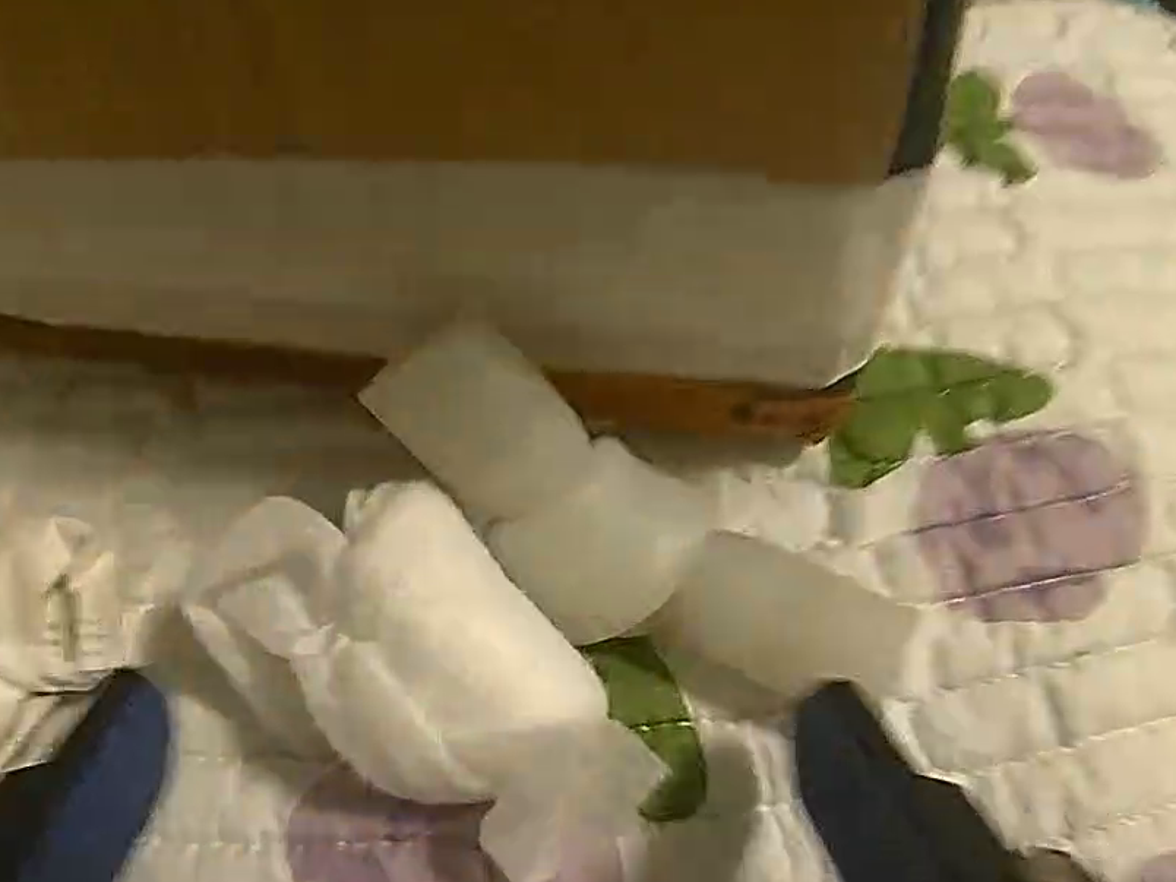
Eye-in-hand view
Question: Could a parallel gripper set to 0.06 metres close around the white cloth at (x=383, y=641)?
[A] Yes
[B] No
Answer: A

